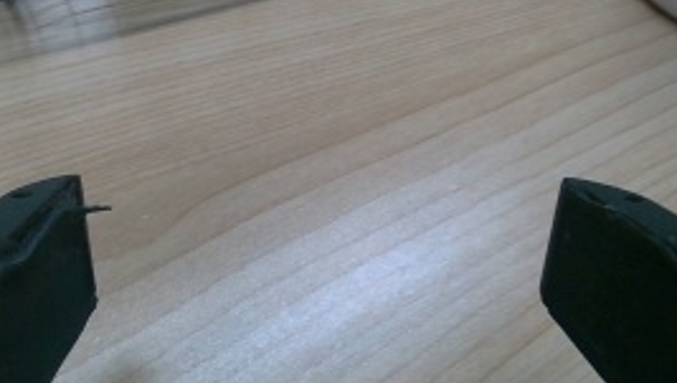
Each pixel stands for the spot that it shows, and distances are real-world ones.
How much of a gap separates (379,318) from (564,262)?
0.176 ft

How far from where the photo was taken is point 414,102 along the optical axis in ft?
0.61

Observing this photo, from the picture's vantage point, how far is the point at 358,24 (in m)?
0.20

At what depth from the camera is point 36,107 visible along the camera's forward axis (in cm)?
15.5

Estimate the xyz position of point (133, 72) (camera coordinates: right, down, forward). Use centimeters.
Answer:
(-6.5, -3.8, 17.0)

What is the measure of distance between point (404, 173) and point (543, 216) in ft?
0.14

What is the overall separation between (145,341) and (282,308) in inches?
1.31

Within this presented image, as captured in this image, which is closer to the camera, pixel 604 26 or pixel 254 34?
pixel 254 34

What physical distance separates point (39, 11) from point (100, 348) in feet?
0.40

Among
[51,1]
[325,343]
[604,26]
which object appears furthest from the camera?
[604,26]

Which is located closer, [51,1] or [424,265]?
[424,265]

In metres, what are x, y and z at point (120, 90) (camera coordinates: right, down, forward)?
(-0.067, -0.031, 0.165)

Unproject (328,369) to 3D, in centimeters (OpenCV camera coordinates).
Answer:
(-0.3, 4.1, 12.7)

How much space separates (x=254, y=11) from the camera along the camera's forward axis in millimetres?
197

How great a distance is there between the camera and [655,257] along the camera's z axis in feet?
0.26

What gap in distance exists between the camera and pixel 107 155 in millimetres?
149

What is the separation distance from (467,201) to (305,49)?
76 mm

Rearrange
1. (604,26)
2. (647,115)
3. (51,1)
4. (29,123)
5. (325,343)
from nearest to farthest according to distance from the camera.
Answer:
(325,343), (29,123), (51,1), (647,115), (604,26)

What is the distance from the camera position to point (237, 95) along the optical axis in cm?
17.2

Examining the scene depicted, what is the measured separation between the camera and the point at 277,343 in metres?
0.13

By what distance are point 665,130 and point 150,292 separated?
17.7 cm

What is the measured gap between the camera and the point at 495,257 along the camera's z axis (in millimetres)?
155
